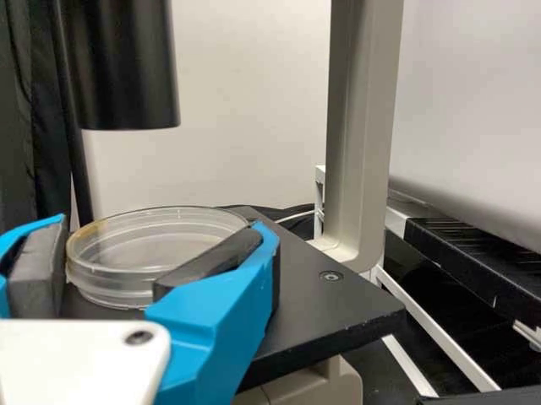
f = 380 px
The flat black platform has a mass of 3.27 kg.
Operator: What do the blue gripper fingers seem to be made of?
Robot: The blue gripper fingers seem to be made of plastic.
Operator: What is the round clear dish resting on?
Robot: A flat black platform
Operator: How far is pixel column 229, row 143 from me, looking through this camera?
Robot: 96.4 cm
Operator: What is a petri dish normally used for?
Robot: It is normally used for growing and observing cells or microbes in a lab.
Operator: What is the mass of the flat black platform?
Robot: 3.27 kg
